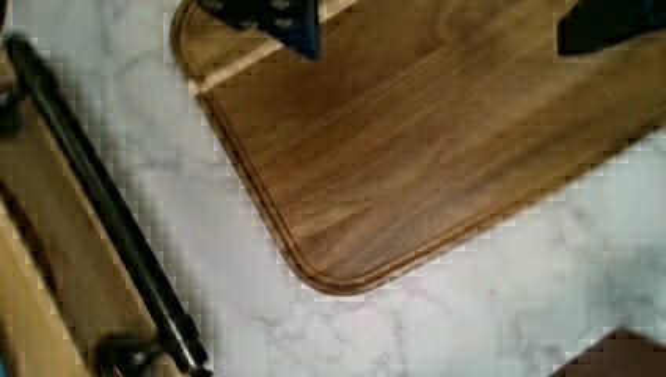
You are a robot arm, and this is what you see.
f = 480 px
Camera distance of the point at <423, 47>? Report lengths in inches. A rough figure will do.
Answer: Depth: 16 in.
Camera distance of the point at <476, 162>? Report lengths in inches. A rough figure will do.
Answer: Depth: 16 in.
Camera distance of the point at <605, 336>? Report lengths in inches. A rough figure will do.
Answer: Depth: 16 in.
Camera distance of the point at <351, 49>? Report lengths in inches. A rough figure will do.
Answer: Depth: 17 in.
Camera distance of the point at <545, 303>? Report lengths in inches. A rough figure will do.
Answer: Depth: 16 in.
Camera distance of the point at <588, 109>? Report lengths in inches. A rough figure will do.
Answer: Depth: 16 in.
